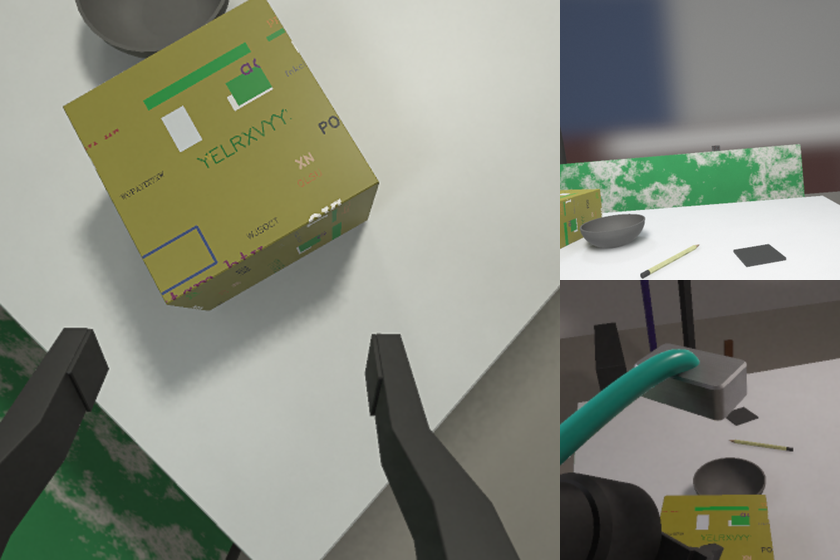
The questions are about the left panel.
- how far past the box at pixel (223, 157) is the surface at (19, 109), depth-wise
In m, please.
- 0.128 meters behind.
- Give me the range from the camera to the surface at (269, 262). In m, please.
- 0.310 meters.
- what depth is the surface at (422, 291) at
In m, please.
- Around 0.347 meters.
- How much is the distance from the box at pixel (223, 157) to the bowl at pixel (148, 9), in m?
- ~0.216 meters
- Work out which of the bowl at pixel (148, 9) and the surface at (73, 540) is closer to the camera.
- The bowl at pixel (148, 9) sits closer.
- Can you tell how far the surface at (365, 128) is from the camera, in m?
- Maybe 0.367 meters.
